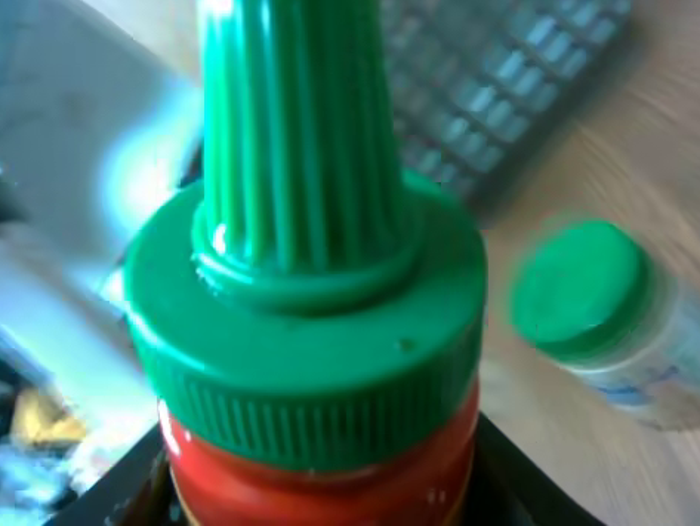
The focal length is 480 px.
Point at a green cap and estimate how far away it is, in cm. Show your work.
Location: (585, 286)
Edges: (533, 343), (631, 239)
Apparent size = √((631 − 533)² + (343 − 239)²) = 143 px
Physical size ≈ 5.8 cm
Depth = focal length × physical size / apparent size = 480 × 5.8 / 143 = 19.5 cm
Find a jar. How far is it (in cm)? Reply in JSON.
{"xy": [607, 313], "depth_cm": 18.7}
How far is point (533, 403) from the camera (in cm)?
28.3
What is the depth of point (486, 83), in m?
0.437
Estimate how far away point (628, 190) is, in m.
0.317
